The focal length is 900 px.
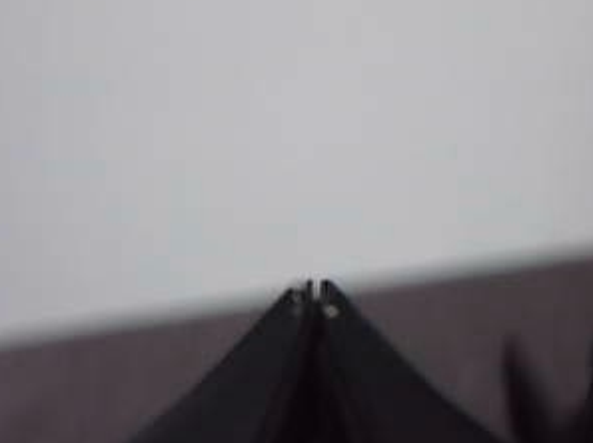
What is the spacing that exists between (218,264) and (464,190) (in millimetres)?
238

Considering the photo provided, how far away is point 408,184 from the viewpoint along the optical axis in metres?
0.834

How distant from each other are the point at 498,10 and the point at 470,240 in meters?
0.216

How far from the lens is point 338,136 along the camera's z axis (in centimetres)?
81.7

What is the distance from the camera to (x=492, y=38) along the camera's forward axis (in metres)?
0.793

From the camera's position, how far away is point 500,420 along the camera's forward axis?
638 mm

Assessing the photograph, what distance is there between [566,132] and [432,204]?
0.456 feet

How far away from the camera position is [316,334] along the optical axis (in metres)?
0.115

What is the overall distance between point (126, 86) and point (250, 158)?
12.7 centimetres

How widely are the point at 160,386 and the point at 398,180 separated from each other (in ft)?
0.906

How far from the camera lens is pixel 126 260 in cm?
84.5

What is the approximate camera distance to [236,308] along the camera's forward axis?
86.3 centimetres

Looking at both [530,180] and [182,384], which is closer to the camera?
[182,384]

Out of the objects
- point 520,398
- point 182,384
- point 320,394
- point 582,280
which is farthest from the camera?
point 582,280

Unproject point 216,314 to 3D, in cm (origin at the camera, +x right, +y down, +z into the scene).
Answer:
(-7.5, 8.6, 86.3)

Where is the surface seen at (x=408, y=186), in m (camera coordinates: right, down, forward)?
(0.103, -0.032, 0.834)

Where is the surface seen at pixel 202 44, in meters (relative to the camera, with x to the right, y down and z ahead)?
(-0.083, -0.155, 0.786)

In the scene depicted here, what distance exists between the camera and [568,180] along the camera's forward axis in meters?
0.840

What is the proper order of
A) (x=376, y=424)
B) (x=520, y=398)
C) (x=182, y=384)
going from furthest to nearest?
(x=182, y=384), (x=520, y=398), (x=376, y=424)

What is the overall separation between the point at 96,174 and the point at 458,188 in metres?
0.330

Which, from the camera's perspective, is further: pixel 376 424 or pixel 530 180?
pixel 530 180

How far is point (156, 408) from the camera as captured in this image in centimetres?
72.5

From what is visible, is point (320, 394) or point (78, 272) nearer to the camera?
point (320, 394)
